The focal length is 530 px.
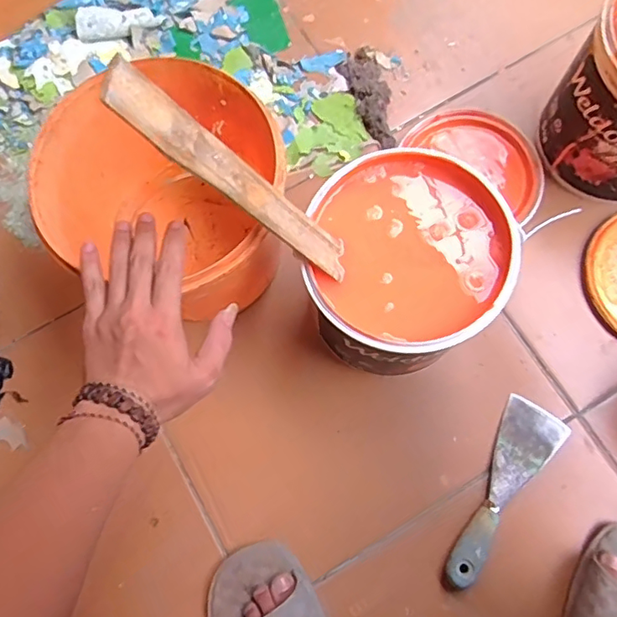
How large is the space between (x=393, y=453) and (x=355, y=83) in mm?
460

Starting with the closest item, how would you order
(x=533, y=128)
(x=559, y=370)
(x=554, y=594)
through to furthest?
1. (x=554, y=594)
2. (x=559, y=370)
3. (x=533, y=128)

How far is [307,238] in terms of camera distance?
0.43 meters

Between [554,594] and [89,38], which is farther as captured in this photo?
[89,38]

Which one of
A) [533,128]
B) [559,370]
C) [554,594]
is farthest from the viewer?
[533,128]

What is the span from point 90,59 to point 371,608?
2.406 feet

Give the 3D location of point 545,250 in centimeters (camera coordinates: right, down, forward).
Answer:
(27.6, -6.8, 62.0)

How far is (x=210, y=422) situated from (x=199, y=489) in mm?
72

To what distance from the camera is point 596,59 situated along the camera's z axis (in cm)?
50.5

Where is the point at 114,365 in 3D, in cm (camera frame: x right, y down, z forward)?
(-13.4, 3.9, 36.7)

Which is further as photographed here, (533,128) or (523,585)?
(533,128)

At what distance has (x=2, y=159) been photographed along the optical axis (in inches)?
27.16

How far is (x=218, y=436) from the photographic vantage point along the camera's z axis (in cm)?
59.2

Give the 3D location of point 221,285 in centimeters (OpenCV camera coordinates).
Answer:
(-9.3, -2.5, 57.3)

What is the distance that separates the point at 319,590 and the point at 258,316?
11.53 inches

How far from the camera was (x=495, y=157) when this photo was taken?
654 mm

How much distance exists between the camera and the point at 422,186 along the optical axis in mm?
471

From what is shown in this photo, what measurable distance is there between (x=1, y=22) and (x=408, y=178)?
0.61 m

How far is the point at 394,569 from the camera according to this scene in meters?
0.55

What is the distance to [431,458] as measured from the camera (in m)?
0.58

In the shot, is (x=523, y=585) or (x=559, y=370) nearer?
(x=523, y=585)

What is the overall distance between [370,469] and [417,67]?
0.51m

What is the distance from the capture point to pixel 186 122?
340mm
